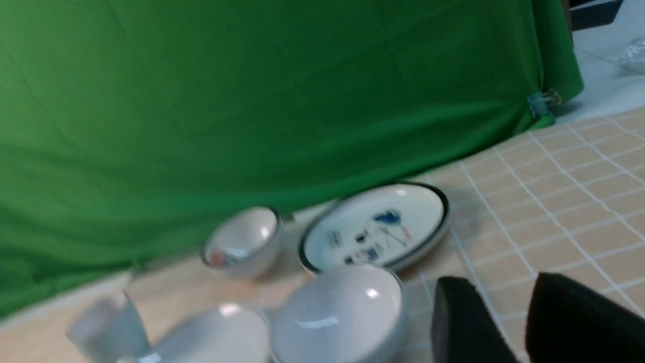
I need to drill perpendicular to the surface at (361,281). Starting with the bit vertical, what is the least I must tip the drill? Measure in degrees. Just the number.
55
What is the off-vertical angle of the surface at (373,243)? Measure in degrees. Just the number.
88
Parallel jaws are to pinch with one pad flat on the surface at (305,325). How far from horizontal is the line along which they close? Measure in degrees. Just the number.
45
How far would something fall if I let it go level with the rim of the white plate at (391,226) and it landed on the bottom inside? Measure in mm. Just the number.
18
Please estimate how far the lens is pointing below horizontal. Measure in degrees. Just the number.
20
